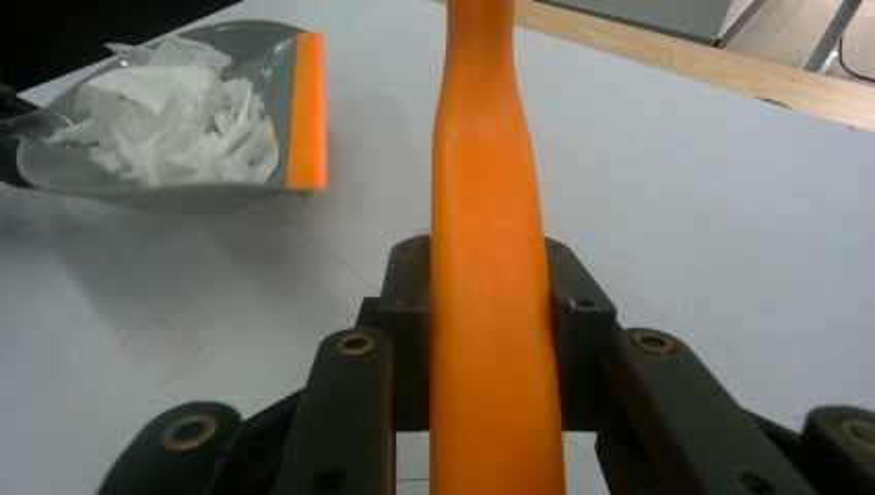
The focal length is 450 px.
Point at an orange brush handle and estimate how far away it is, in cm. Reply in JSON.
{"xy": [496, 417], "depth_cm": 7.3}
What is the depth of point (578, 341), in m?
0.076
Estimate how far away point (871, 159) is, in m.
0.282
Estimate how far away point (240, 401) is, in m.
0.216
